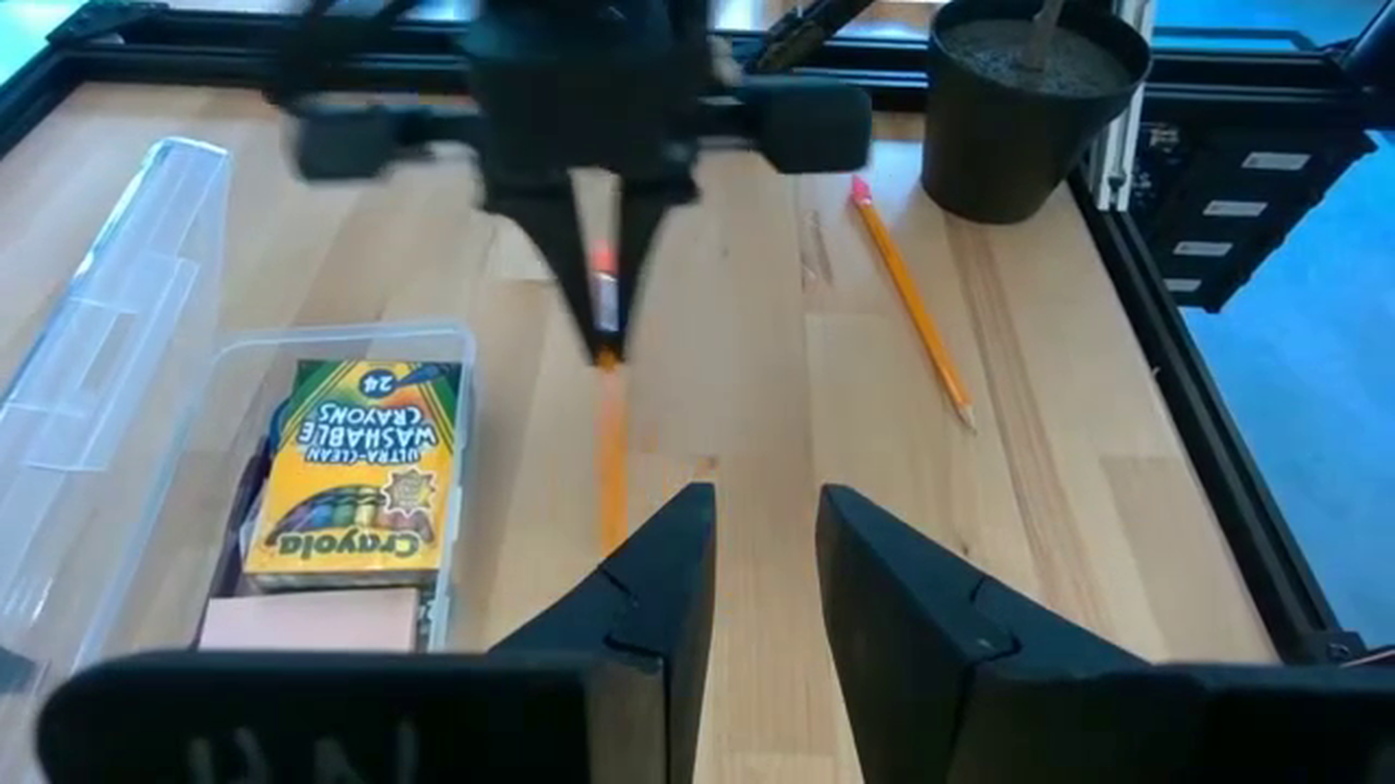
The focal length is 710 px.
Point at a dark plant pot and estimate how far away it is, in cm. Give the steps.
Position in the image: (1034, 109)
Edges: (927, 105), (1116, 116)
Apparent span = sqrt((1116 - 927)**2 + (116 - 105)**2) = 189 px
Physical span ~ 10.1 cm
Depth = focal length * physical span / apparent span = 710 * 10.1 / 189 = 37.9 cm
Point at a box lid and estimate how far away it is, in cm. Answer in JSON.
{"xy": [110, 329], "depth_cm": 19.2}
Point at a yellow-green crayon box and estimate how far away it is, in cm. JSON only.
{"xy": [367, 447], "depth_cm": 28.9}
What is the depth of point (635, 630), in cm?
6.4
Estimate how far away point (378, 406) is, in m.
0.300
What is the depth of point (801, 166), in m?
0.236
